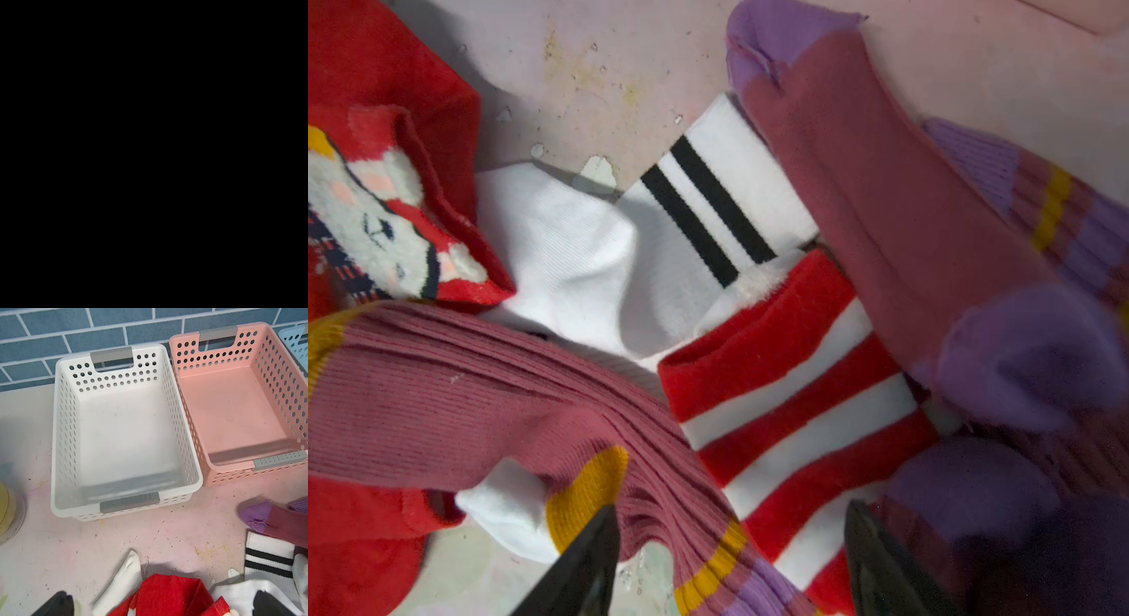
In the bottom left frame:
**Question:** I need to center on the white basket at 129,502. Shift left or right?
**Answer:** Left.

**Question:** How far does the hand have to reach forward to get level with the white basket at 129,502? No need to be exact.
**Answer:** 0.16 m.

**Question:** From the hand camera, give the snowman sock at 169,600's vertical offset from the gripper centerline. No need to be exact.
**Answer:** Down by 0.16 m.

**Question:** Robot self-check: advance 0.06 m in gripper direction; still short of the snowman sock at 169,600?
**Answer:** Yes.

